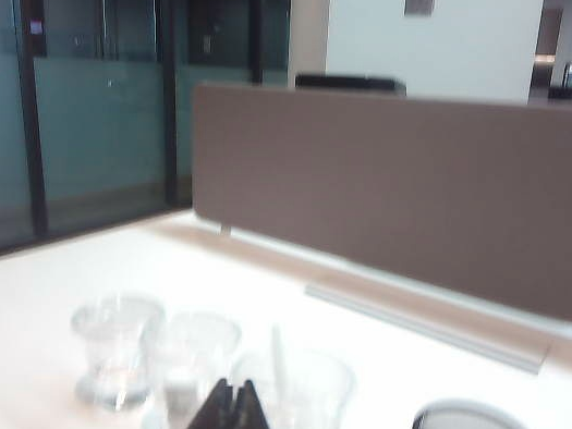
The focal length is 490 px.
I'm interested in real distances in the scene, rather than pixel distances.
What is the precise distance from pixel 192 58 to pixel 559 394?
299.0 cm

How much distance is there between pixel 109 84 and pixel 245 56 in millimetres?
1053

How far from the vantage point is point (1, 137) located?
2428mm

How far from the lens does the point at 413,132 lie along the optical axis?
79.9cm

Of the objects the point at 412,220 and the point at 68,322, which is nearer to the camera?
the point at 68,322

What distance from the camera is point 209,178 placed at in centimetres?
111.4

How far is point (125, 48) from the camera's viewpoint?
9.452ft

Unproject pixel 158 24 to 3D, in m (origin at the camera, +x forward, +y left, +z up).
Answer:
(2.963, 0.765, 1.141)

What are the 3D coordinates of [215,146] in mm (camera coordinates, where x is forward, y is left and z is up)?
(1079, 155, 149)

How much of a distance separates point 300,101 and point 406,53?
1.29 metres

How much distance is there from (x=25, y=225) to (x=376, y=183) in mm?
2320

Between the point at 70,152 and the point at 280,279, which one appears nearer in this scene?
the point at 280,279

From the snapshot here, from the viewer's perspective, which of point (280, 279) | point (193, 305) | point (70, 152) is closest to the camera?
point (193, 305)

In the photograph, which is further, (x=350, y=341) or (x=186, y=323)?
(x=350, y=341)

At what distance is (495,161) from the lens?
73.4 centimetres

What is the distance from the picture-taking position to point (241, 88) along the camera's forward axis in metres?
1.00

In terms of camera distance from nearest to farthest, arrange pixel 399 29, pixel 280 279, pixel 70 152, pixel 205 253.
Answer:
pixel 280 279, pixel 205 253, pixel 399 29, pixel 70 152

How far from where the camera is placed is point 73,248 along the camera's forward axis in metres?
1.02

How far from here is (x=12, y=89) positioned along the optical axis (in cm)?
241.4

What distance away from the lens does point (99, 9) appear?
2.71 metres

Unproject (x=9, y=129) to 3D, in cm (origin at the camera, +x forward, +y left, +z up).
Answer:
(244.9, 136.8, 42.3)

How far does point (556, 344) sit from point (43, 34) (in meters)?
2.65

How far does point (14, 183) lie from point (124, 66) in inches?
35.89
